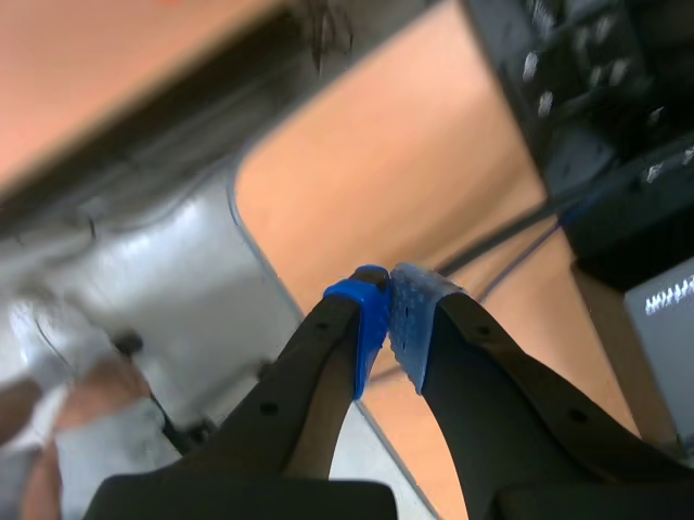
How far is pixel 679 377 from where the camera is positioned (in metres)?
0.329

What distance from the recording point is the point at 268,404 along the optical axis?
70 millimetres

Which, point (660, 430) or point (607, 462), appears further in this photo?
point (660, 430)

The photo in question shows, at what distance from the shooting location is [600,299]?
1.151ft

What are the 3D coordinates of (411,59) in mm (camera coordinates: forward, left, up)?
(329, -47, 163)

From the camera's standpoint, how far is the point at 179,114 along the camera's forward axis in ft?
1.720

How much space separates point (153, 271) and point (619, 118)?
3.521 feet

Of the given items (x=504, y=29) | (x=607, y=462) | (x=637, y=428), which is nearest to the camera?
(x=607, y=462)

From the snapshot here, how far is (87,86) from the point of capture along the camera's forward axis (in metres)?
0.339

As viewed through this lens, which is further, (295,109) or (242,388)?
(242,388)

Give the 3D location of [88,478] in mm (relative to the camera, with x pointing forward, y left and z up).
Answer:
(597, 372, -298)

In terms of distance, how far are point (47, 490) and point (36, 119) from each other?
1.806ft

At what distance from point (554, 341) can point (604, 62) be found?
240 mm

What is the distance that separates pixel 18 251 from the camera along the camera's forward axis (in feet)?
3.470

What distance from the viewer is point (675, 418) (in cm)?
33.9

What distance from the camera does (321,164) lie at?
1.145 feet

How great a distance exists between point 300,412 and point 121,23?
378mm

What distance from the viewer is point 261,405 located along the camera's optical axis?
0.229 feet

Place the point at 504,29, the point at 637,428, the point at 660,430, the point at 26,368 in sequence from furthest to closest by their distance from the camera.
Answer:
1. the point at 26,368
2. the point at 637,428
3. the point at 660,430
4. the point at 504,29

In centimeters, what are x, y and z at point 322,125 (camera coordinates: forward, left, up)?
(34.0, 2.2, 11.5)

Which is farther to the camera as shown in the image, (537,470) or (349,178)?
(349,178)

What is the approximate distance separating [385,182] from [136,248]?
37.02 inches

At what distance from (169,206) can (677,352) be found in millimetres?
1050
